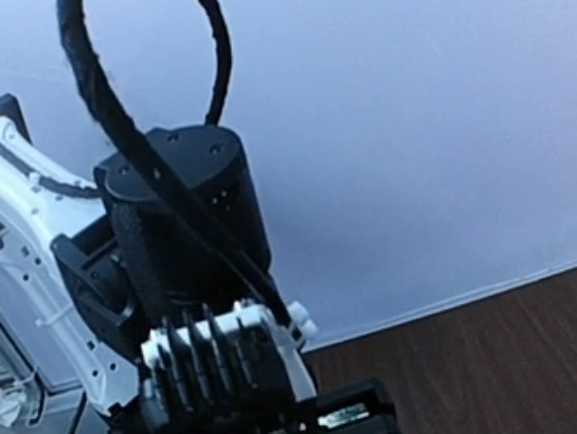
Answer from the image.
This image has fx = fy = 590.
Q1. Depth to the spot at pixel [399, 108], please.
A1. 0.653 m

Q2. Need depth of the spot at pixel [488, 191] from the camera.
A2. 0.708 m

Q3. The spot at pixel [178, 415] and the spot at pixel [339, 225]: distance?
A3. 0.589 m

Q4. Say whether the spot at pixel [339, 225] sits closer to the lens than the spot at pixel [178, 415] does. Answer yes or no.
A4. no

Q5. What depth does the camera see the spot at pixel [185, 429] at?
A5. 0.138 m

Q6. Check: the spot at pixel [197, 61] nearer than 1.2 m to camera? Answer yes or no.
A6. yes

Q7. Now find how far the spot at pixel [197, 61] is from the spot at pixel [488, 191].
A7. 0.384 m

